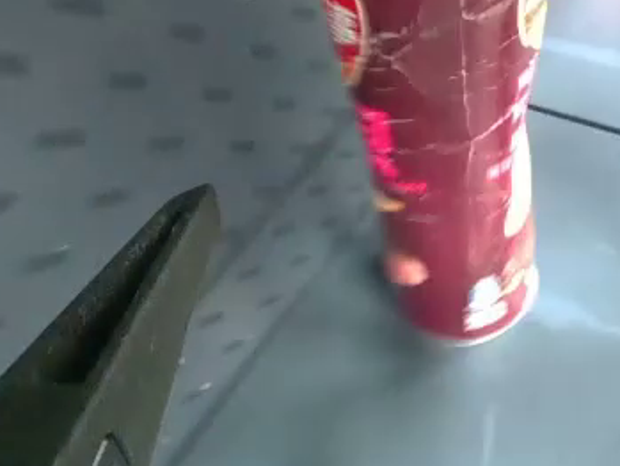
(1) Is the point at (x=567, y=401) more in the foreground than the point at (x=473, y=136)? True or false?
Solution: false
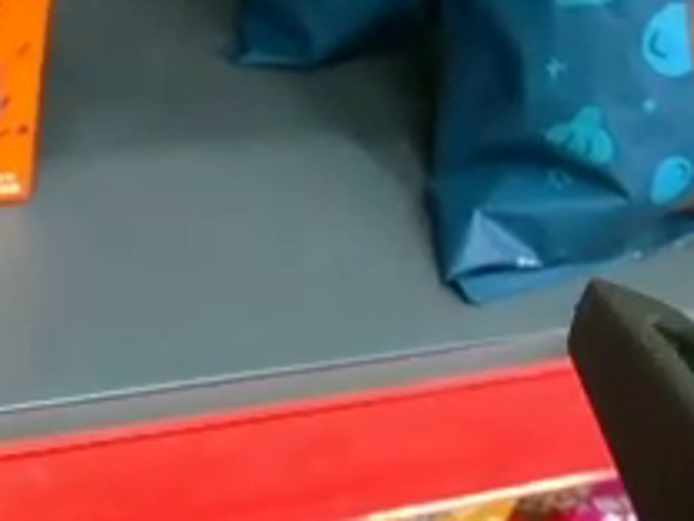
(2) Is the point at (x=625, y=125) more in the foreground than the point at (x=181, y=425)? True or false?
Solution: false
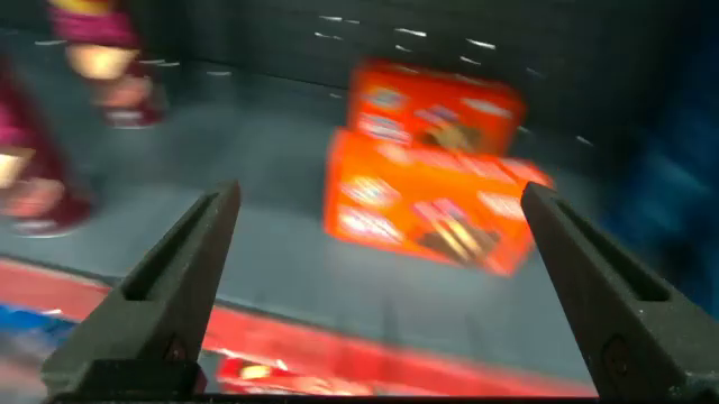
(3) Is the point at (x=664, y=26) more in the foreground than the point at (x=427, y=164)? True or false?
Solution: false
